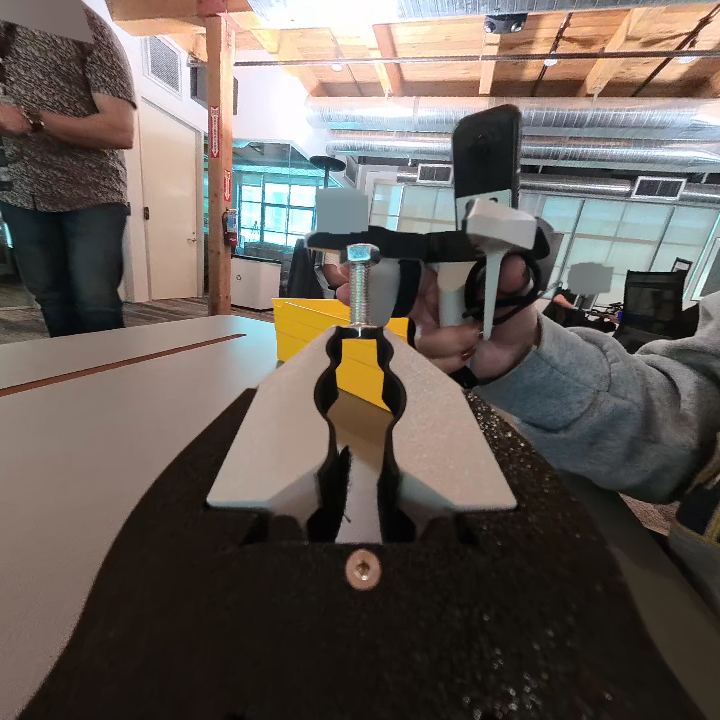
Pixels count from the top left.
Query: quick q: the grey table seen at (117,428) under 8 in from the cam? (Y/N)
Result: N
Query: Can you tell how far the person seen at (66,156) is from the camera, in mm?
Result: It's about 1057 mm away.
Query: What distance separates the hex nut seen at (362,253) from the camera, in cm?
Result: Roughly 13.2 cm.
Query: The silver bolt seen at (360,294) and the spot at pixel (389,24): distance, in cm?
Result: My estimate is 488.6 cm.
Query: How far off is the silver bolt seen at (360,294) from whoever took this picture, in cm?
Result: It's 13.7 cm away.
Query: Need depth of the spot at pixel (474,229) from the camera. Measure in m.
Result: It's roughly 0.105 m from the lens.
